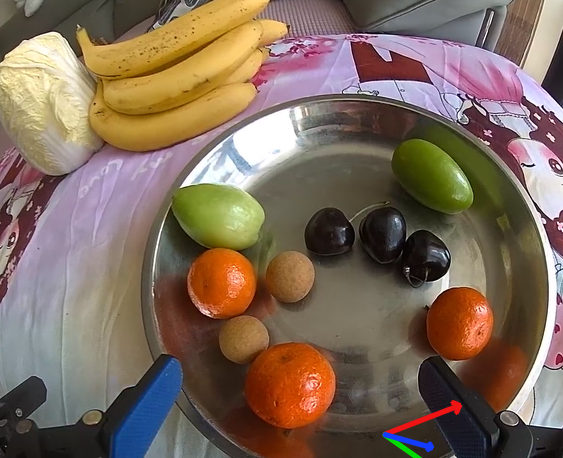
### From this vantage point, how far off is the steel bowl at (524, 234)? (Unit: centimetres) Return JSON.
{"result_cm": 12.8}

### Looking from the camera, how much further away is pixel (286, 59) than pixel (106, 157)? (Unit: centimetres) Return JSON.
{"result_cm": 4.7}

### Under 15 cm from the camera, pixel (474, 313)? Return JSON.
{"result": true}

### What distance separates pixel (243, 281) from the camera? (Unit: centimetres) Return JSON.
{"result_cm": 14.2}

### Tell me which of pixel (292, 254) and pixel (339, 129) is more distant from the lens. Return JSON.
{"result": "pixel (339, 129)"}

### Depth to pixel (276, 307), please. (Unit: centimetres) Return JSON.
{"result_cm": 15.7}

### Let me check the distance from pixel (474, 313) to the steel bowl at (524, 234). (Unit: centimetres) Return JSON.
{"result_cm": 7.2}

